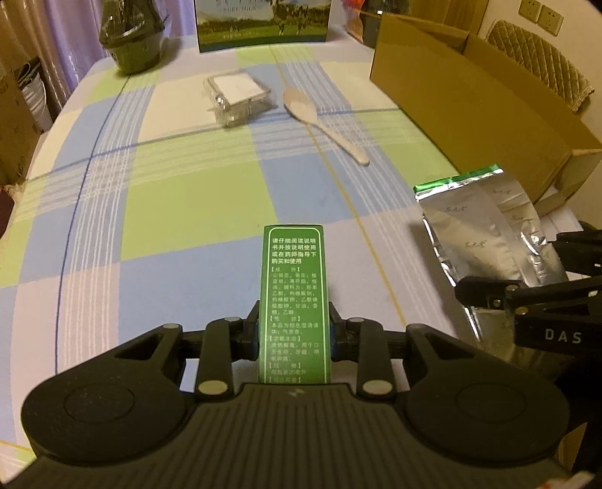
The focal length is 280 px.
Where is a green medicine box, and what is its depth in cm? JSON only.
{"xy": [295, 300], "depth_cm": 11.8}
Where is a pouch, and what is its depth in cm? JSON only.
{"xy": [486, 233], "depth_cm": 15.9}
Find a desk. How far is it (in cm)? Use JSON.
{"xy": [180, 196], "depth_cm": 26.0}
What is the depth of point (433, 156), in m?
0.317
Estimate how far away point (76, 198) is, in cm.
25.2
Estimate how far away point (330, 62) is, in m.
0.445
